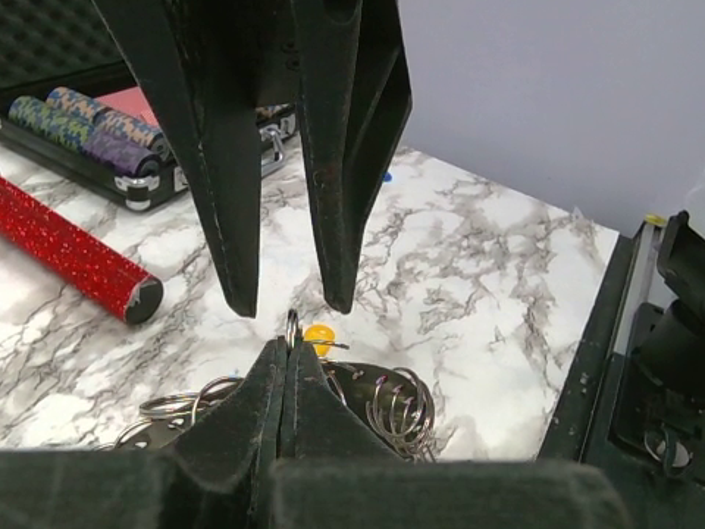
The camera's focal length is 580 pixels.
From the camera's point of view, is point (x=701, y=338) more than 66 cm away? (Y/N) N
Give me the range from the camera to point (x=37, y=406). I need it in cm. 33.4 cm
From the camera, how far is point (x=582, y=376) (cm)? 46.7 cm
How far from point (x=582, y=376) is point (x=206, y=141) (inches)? 16.0 in
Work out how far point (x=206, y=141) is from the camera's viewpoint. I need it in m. 0.148 m
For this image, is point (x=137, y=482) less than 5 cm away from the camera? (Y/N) Y
